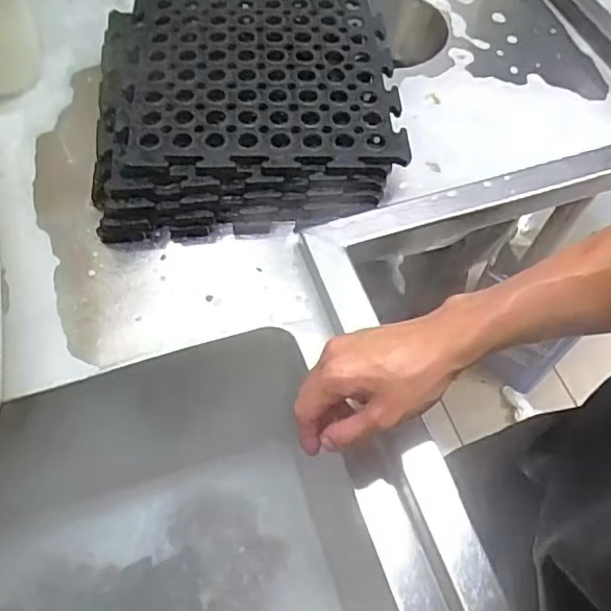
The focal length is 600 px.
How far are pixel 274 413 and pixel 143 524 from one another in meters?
0.226

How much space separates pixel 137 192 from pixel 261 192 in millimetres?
126

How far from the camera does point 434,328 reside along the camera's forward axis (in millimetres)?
424

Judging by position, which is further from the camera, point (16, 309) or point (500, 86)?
point (500, 86)

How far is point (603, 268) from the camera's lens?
0.396 meters

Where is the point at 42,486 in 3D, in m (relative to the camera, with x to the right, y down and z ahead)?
(-0.344, 0.236, 0.784)

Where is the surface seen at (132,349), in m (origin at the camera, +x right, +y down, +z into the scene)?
(-0.166, 0.042, 0.573)

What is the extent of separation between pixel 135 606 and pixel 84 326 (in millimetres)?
390

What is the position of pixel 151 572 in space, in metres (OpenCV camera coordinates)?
(-0.197, 0.342, 0.770)

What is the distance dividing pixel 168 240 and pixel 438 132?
365 millimetres

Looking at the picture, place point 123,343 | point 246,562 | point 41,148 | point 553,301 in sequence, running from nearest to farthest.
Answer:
point 553,301 < point 123,343 < point 41,148 < point 246,562

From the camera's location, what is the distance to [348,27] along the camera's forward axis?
72.3cm

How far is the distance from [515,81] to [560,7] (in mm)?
180

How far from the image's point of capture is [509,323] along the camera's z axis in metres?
0.411

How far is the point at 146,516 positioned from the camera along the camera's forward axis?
0.805m

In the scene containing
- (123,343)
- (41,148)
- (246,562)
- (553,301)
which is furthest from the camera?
(246,562)

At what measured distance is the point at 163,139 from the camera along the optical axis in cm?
61.3

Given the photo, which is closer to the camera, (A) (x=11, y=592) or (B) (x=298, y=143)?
(B) (x=298, y=143)

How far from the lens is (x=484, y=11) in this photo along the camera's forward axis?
0.850 meters

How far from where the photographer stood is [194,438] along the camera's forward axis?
82.6cm

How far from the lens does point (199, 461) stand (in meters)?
0.833

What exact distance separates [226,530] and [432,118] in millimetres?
598

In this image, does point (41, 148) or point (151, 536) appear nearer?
point (41, 148)
